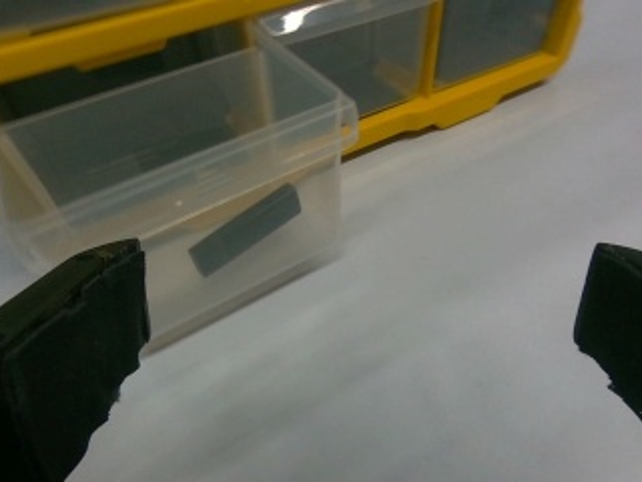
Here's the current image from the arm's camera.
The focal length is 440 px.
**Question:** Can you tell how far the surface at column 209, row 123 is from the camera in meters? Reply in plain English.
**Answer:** It's 0.226 metres away.

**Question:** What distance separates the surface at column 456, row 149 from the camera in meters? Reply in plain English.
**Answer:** 0.301 metres.

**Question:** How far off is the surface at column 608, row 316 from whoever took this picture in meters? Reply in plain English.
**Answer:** Roughly 0.081 metres from the viewpoint.

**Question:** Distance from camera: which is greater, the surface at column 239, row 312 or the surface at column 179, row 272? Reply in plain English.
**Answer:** The surface at column 239, row 312 is further.

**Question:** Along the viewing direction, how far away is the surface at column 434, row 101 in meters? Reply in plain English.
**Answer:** Estimated at 0.300 metres.

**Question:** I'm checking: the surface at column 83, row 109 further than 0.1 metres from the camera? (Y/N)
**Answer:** Y

